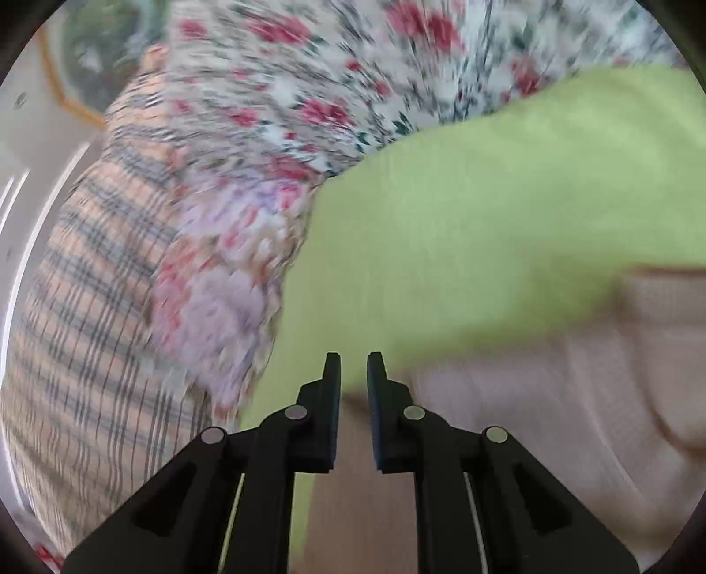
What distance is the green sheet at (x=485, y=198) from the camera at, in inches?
4.9 inches.
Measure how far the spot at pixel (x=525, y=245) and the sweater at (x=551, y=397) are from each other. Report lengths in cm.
6.7 centimetres.
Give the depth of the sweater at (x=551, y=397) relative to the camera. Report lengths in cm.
7.4 centimetres.
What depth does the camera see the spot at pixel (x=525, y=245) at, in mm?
104 millimetres.
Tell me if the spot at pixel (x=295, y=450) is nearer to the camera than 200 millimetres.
Yes.
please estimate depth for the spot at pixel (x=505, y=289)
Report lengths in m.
0.107 metres.
